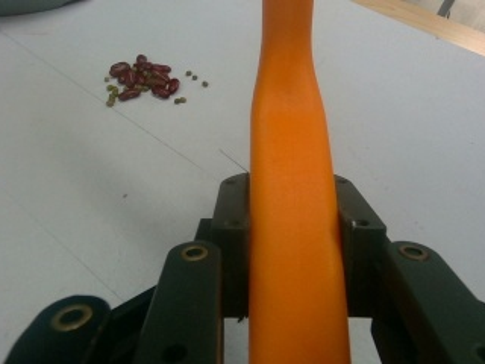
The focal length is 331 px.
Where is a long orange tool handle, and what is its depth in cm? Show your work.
Location: (290, 152)
Opposite edges: (250, 182), (334, 182)
Size in pixels = 334 − 250 = 84 px
Physical size ≈ 2.3 cm
Distance = focal length × physical size / size in pixels = 331 × 2.3 / 84 = 9.1 cm
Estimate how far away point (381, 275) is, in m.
0.08
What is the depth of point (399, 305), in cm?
6.4
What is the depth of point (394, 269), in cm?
6.8
